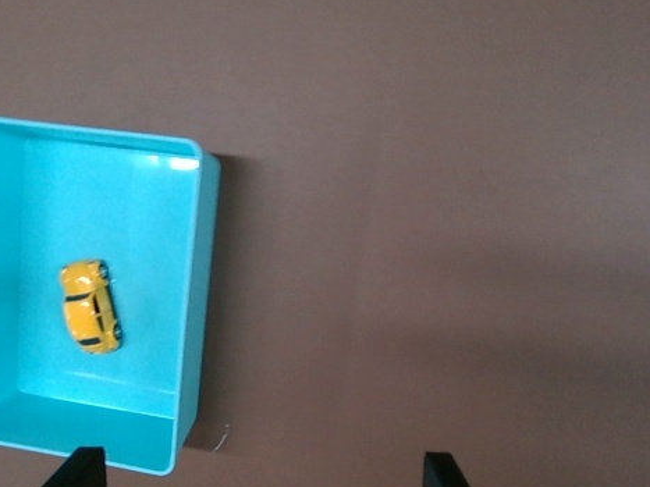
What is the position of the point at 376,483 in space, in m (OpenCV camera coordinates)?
(0.058, 0.270, 0.592)

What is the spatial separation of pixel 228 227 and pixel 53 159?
0.208 m

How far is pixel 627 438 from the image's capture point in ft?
1.866

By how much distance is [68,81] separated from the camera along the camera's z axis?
574mm

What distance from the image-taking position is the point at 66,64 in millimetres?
572

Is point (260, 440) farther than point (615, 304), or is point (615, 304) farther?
point (260, 440)

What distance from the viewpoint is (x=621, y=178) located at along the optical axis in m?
0.547

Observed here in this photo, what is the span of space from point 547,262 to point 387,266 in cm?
16.2

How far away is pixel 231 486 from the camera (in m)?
0.604

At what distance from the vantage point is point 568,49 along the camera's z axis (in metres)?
0.540

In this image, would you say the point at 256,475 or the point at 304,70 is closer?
the point at 304,70

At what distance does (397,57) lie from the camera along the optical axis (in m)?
0.551

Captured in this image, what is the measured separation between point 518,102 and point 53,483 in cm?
53.3

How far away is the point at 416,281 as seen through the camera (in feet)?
1.866

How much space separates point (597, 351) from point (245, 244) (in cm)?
38.4

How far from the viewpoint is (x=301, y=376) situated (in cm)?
58.6

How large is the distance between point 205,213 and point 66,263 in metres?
0.195

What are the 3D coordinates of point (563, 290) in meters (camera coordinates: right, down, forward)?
(0.243, 0.048, 0.560)

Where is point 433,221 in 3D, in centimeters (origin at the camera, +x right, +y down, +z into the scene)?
(11.1, -2.1, 56.2)

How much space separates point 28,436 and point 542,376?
1.760ft
